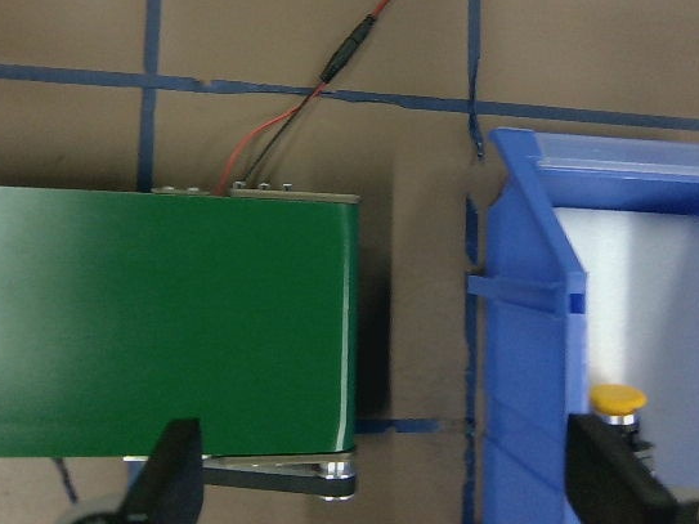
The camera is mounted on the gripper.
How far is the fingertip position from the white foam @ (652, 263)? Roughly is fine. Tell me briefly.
Roughly 358 mm.
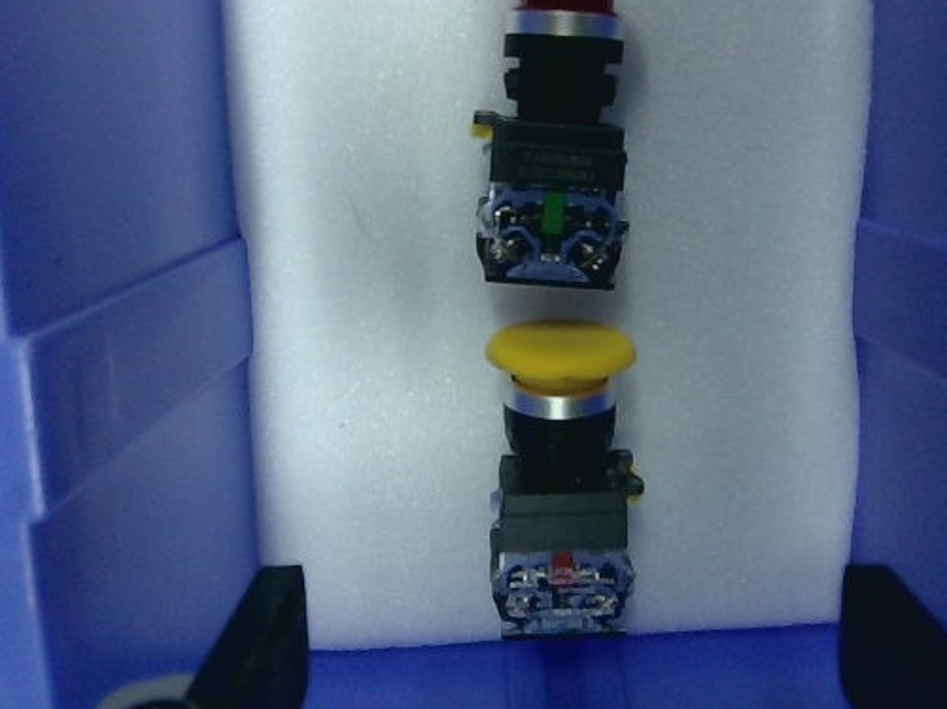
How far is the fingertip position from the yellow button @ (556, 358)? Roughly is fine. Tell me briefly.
Roughly 67 mm.
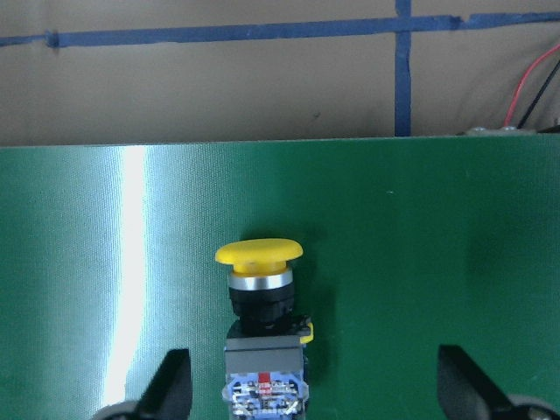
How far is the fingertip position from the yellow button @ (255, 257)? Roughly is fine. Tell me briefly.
Roughly 49 mm.
